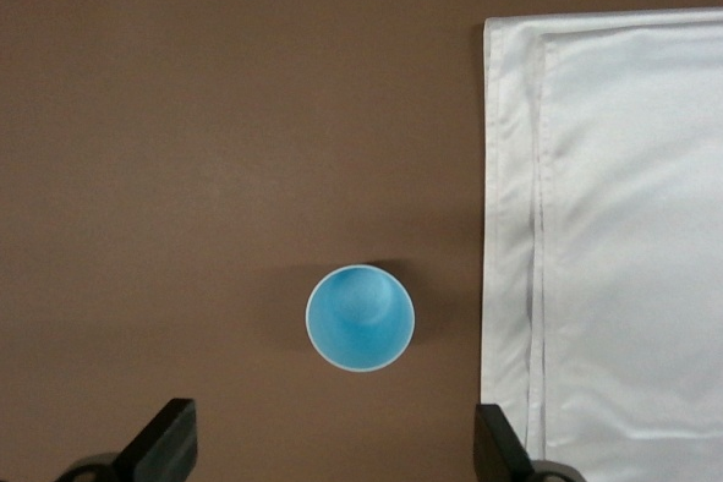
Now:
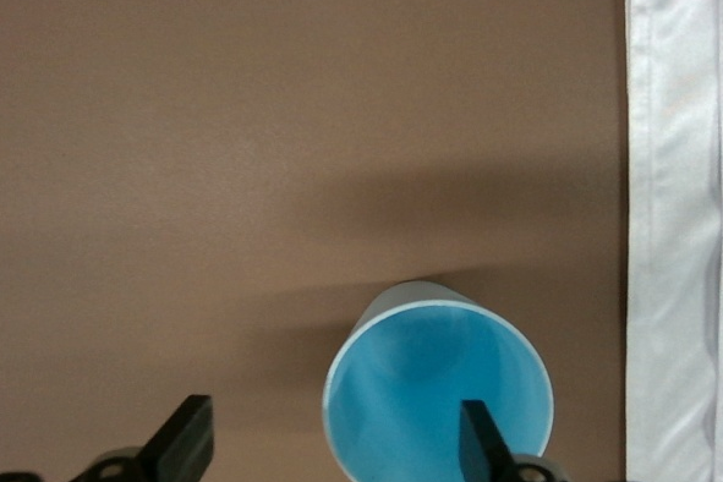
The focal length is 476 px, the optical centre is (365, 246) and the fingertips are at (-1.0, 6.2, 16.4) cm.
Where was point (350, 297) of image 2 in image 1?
[317, 269]
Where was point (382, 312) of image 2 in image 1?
[338, 269]
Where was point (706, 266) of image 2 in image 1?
[526, 265]
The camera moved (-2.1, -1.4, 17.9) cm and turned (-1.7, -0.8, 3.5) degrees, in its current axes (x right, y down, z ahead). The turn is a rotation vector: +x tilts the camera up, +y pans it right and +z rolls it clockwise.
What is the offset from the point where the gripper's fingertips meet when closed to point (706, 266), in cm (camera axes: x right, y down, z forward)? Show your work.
In image 1: (526, 265)
Lens distortion: small
Without the rotation = (526, 265) rotated by (1.7, 0.8, -3.5) degrees = (534, 241)
Parallax in x = 534 - 706 = -172 px
Pixels from centre = 534 - 365 = 169 px
Depth = (focal length × move right - pixels from centre × move ahead) / parallax = (476 × (-2.1) - 169 × 17.9) / (-172) = (-999.6 - 3025.1) / (-172) = -4024.7 / (-172) = 23.4 cm
Right of the camera ≈ 17.0 cm
Down from the camera ≈ 1.0 cm
From the fingertips = (right, down, depth) - fingertips = (17.0, 1.0, 23.4) - (-1.0, 6.2, 16.4) = (18.0, -5.2, 7.0) cm
Between the fingers? no
